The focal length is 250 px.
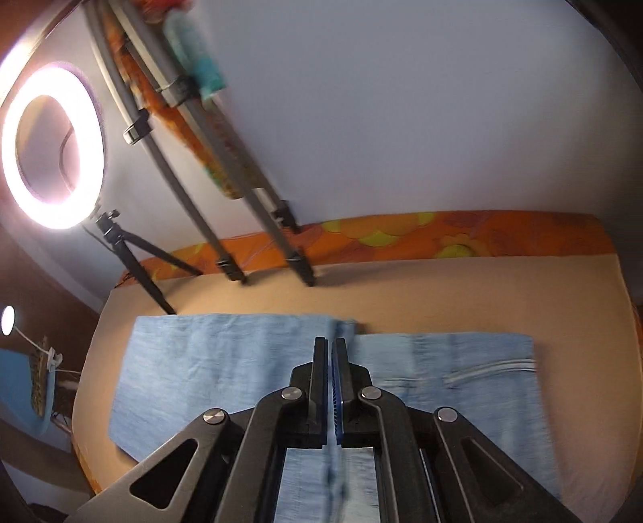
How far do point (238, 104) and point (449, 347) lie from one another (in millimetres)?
339

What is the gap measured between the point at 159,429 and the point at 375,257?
353 mm

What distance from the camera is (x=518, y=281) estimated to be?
0.686 ft

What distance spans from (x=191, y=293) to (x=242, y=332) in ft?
0.569

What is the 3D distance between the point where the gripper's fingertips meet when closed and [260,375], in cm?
13.2

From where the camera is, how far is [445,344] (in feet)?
0.607

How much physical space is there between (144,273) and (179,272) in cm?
10.5

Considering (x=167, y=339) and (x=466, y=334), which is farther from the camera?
(x=167, y=339)

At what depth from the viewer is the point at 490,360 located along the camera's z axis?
0.162m

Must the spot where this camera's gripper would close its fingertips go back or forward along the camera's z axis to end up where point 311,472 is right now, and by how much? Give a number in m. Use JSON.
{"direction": "forward", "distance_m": 0.030}

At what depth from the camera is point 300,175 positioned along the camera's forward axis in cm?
31.3

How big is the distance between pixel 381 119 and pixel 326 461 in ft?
1.105

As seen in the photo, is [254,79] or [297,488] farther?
[254,79]

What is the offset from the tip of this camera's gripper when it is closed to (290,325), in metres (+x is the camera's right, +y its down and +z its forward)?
(-0.034, 0.011, 0.113)

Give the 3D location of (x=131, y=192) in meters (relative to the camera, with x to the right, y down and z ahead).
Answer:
(-0.382, -0.169, 0.369)

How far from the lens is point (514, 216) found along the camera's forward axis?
26.2cm

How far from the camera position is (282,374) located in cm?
22.1

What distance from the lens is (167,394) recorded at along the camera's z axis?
25.0 centimetres

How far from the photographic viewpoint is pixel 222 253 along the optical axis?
305 millimetres

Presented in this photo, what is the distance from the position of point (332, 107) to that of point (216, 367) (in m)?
0.320

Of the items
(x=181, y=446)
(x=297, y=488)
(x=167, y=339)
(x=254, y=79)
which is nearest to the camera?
(x=181, y=446)

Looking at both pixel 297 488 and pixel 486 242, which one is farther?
pixel 486 242

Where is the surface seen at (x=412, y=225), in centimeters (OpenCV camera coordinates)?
(11.5, -6.8, 30.9)

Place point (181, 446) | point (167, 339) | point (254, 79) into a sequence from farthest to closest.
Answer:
point (167, 339) → point (254, 79) → point (181, 446)

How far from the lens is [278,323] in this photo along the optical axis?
0.250 m

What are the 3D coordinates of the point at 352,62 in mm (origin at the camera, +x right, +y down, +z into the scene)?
(30, -222, 188)

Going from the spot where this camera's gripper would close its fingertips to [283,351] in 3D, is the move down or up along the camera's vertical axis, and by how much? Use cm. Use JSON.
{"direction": "down", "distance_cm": 3.4}
